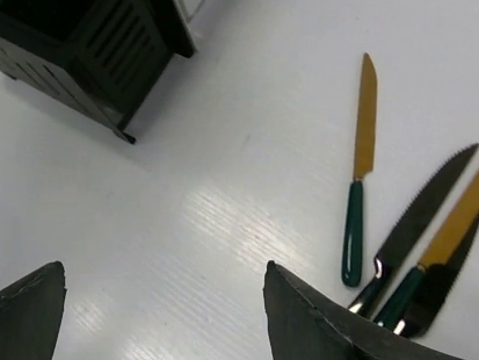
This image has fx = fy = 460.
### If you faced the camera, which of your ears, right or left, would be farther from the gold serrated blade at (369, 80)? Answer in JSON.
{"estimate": "right"}

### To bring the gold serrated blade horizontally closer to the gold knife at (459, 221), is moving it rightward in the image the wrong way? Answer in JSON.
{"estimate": "no"}

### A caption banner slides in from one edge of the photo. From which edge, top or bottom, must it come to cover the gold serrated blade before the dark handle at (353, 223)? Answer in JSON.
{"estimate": "top"}

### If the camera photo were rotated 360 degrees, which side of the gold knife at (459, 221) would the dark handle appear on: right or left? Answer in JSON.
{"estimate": "left"}

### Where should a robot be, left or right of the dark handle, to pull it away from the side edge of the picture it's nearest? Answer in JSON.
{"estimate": "left"}

